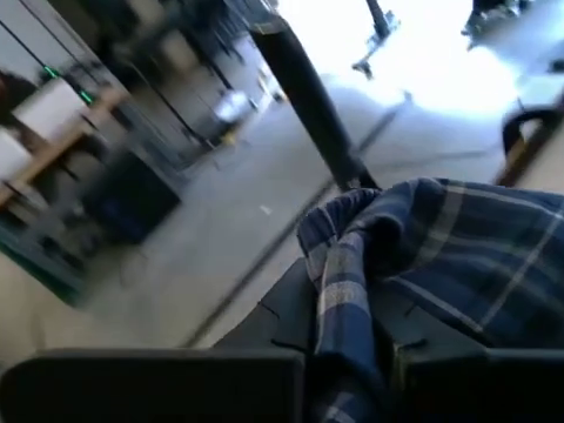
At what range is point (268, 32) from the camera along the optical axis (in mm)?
1276

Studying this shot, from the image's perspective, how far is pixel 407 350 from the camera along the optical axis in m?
0.060

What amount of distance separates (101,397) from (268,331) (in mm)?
34

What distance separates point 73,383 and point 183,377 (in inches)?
0.42

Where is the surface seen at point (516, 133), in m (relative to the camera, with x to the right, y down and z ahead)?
(0.387, -0.129, 0.624)

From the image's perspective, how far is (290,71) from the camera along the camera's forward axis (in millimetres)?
1354

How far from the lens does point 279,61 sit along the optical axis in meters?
1.330

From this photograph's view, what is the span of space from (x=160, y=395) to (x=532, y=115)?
0.749m

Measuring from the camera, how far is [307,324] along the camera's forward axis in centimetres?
6.9

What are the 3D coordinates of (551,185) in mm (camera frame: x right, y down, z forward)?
(373, -37, 521)

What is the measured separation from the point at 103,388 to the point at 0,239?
10.656 ft

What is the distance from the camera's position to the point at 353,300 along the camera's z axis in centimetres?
7.5

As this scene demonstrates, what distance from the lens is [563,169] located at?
527 millimetres

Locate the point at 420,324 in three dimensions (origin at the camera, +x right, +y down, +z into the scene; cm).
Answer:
(2.5, 2.0, 6.7)

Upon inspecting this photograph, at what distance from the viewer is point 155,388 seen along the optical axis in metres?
0.035

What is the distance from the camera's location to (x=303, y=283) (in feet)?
0.291
